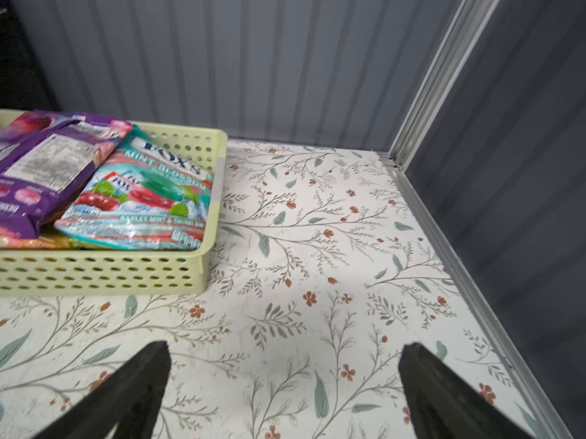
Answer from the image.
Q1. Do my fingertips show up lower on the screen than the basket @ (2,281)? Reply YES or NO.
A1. YES.

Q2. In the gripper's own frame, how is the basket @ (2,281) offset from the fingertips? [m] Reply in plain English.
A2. Using the gripper's own axes, the move from the fingertips to the basket @ (2,281) is 0.265 metres left, 0.063 metres down and 0.112 metres forward.

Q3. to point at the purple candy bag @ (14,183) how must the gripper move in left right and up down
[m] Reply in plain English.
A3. The horizontal and vertical correction to target the purple candy bag is 0.250 metres left and 0.013 metres up.

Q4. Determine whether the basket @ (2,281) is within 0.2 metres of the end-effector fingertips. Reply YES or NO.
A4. NO.

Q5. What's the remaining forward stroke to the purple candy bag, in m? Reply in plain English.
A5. Projected onto the approach axis, the distance from the fingertips to the purple candy bag comes to 0.146 metres.

